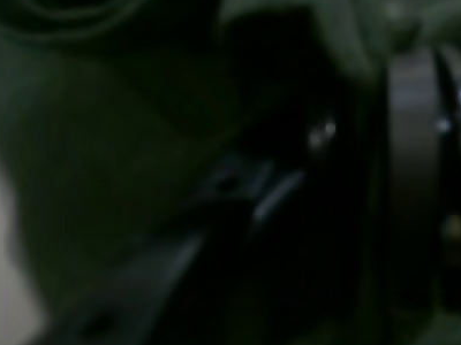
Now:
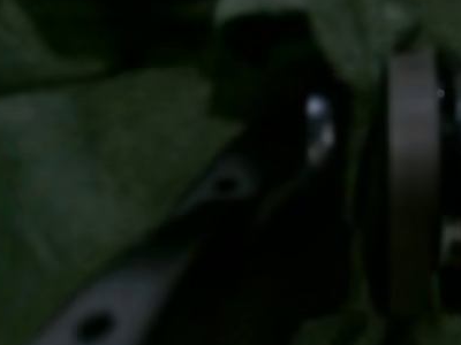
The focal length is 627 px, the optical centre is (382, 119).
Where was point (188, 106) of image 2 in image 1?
out of view
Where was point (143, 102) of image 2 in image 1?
out of view
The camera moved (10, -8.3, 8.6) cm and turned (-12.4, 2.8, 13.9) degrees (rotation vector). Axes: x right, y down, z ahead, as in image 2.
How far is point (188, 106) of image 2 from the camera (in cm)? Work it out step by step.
In image 1: out of view, so can't triangulate
Depth ≈ 11.9 cm
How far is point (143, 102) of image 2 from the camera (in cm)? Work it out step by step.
In image 1: out of view, so can't triangulate
Depth ≈ 11.8 cm
